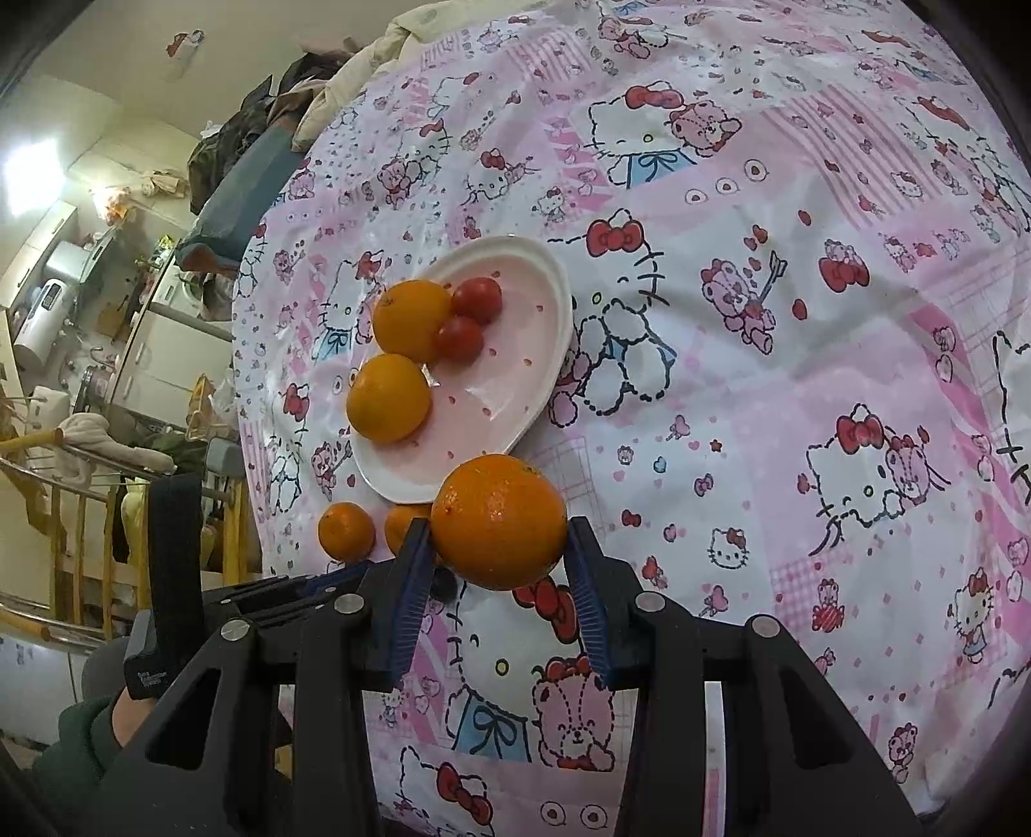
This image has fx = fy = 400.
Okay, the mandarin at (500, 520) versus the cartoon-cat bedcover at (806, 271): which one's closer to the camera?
That would be the mandarin.

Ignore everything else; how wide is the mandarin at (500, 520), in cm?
Maybe 4.1 cm.

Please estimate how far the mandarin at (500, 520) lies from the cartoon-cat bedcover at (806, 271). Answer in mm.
Roughly 185 mm.

